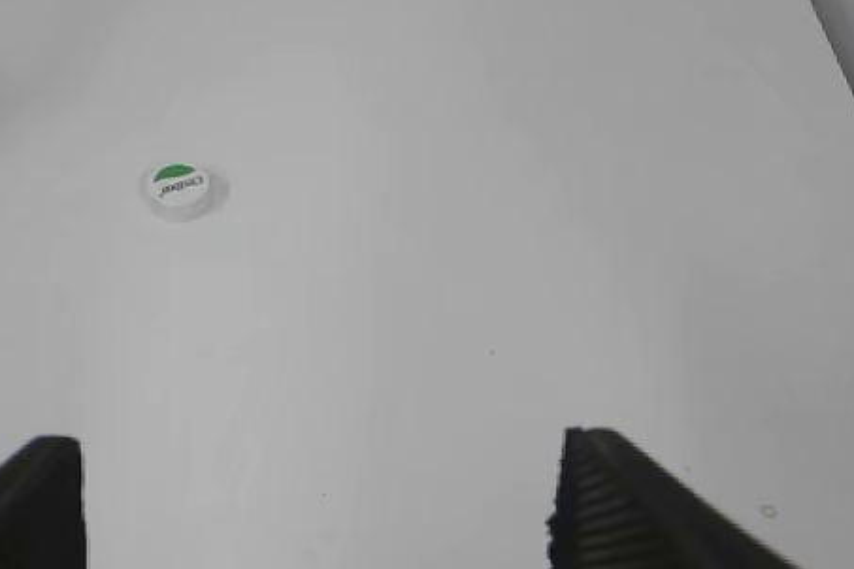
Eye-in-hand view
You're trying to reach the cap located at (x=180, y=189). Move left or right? Left.
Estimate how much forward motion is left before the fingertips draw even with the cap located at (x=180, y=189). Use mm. 337mm.
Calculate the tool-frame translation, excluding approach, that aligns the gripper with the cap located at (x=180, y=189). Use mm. Left by 66mm, then down by 60mm.
